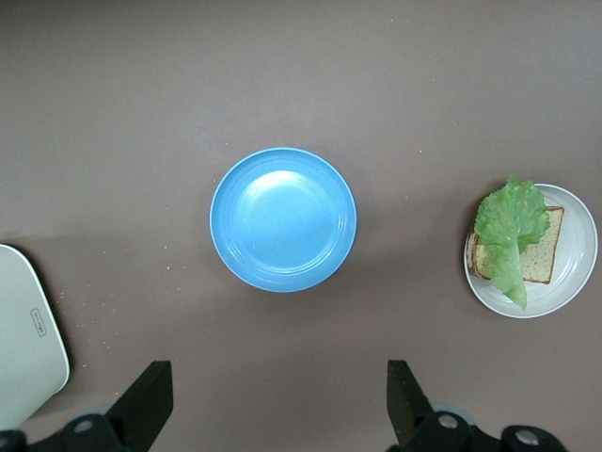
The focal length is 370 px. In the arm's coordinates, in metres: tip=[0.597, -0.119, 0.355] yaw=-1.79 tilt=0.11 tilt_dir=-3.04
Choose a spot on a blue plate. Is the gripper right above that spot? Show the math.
Blue plate: pixel (284, 217)
Where the gripper would land: (288, 227)
Error right in the picture ≈ -0.005 m
Error up in the picture ≈ 0.012 m
Picture right, in the arm's axes = (cos(yaw), sin(yaw)) = (cos(-1.79), sin(-1.79)) = (-0.217, -0.976)
Picture up, in the arm's axes = (-sin(yaw), cos(yaw)) = (0.976, -0.217)
Move = error right × picture right + error up × picture up = -0.005 × (-0.217, -0.976) + 0.012 × (0.976, -0.217) = (0.013, 0.002) m
Goal = tip + move = (0.597, -0.119) + (0.013, 0.002) = (0.610, -0.117) m
Length of the move = √(0.013² + 0.002²) = 0.013 m
Lined up (within 0.02 m)? 0.013 < 0.02, so yes
